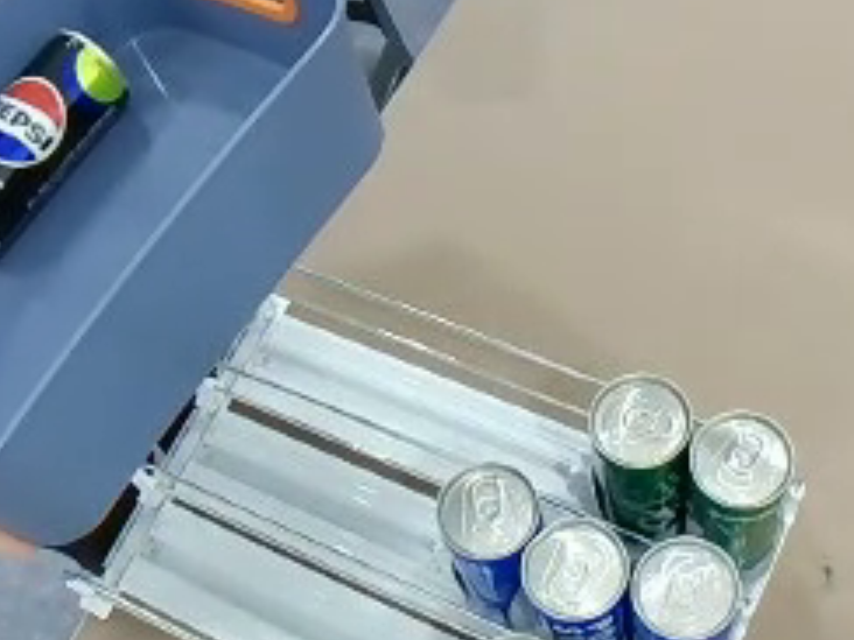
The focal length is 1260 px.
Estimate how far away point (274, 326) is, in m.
0.82
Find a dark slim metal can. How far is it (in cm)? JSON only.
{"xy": [740, 452], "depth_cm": 60.8}
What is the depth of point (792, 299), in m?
0.80
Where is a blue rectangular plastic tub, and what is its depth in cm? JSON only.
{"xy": [204, 197], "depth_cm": 48.9}
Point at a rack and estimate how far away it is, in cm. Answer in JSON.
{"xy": [281, 547], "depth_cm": 76.5}
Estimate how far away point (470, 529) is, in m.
0.61
